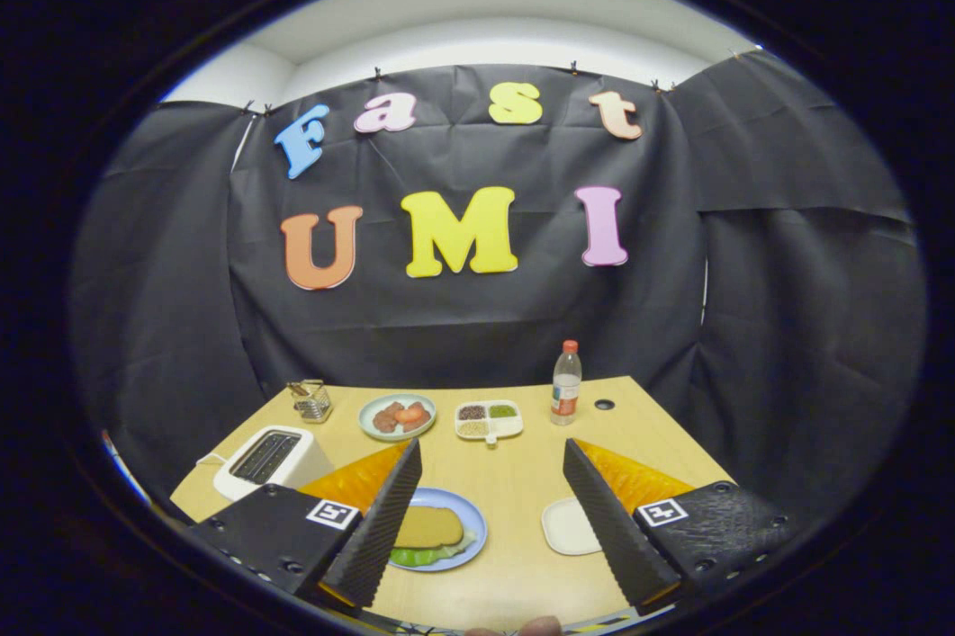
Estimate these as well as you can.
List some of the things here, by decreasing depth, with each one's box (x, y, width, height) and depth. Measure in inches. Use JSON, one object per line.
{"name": "yellow letter M", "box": [401, 186, 117, 92], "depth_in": 33.6}
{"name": "orange letter U", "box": [281, 206, 82, 84], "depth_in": 31.8}
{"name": "white divided tray", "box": [455, 399, 69, 47], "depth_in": 23.8}
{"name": "clear plastic bottle", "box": [551, 340, 30, 85], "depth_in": 23.5}
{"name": "blue plate", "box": [388, 487, 100, 85], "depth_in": 13.4}

